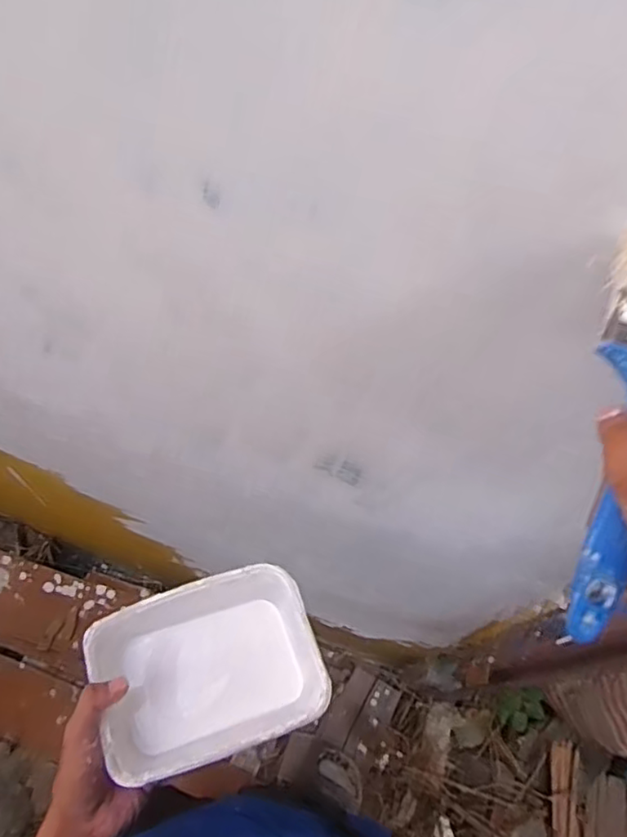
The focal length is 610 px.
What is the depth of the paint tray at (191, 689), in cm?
49.2
